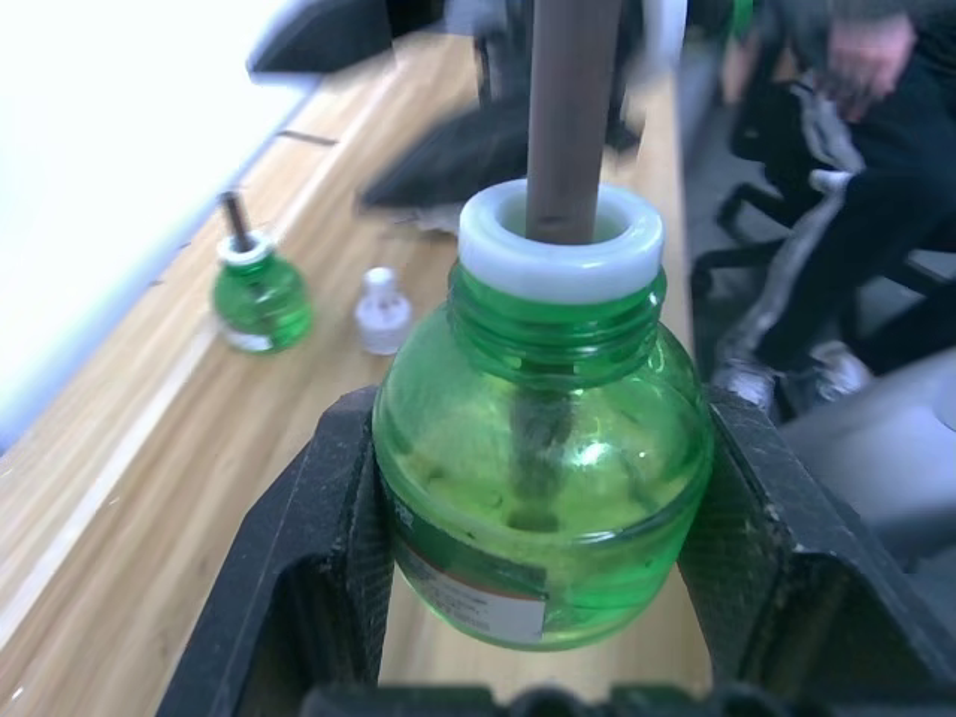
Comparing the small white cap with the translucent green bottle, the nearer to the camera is the translucent green bottle.
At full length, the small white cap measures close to 0.043 m.
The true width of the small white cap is 0.027 m.
